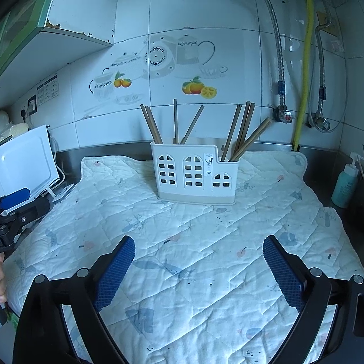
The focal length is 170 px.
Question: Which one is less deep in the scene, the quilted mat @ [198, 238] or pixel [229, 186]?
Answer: The quilted mat @ [198, 238] is closest.

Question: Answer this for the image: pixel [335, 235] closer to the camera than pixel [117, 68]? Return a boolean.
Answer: true

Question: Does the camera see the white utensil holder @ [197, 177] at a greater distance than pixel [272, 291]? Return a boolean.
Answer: true

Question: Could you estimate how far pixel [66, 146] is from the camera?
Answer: It's 23.8 inches away.

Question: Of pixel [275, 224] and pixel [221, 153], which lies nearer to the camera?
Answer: Pretty sure it's pixel [275, 224].

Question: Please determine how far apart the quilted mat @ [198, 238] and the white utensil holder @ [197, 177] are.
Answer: Looks like 5.3 inches.

